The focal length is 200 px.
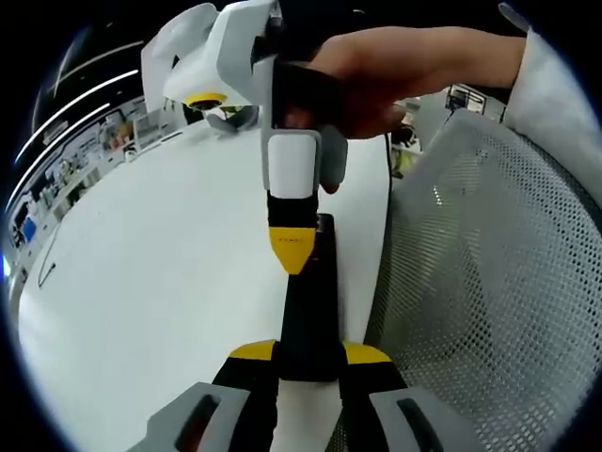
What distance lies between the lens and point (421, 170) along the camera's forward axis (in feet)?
0.641

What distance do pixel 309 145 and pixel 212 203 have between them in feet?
0.723

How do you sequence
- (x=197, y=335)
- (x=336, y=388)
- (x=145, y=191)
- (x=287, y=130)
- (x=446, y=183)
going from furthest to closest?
(x=145, y=191), (x=446, y=183), (x=197, y=335), (x=336, y=388), (x=287, y=130)

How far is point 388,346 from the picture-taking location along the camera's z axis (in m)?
0.124

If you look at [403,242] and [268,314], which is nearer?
[268,314]

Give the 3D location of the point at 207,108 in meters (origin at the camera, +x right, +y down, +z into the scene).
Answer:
(-0.064, -0.082, 0.090)

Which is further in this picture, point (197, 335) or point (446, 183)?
point (446, 183)

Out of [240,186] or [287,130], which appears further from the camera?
[240,186]

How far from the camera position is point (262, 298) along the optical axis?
0.149 m

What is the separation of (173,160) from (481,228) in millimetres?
608

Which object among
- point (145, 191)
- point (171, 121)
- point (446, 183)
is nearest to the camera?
point (446, 183)

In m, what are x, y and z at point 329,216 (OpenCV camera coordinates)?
(0.018, -0.024, 0.188)

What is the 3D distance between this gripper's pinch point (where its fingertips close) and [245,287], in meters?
0.062

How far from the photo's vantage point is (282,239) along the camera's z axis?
110 millimetres

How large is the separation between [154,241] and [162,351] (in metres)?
0.147

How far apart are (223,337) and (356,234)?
0.153 m

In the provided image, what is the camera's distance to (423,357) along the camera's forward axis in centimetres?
10.1

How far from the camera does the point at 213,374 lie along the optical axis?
0.339 ft

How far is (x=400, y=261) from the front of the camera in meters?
0.174

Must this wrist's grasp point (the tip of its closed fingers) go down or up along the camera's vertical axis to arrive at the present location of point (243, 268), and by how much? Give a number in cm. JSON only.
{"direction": "up", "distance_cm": 2.6}

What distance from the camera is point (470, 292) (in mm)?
94

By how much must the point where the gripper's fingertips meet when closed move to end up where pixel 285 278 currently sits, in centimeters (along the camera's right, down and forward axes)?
(-1.9, -2.0, 3.8)

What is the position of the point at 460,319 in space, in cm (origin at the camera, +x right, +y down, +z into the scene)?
(9.4, 4.9, 9.2)

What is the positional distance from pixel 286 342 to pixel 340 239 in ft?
0.376

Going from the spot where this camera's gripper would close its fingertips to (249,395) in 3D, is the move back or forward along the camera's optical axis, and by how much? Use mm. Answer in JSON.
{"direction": "back", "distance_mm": 78}

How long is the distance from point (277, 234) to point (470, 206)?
5.75 inches

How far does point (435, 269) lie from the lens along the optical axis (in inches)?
5.27
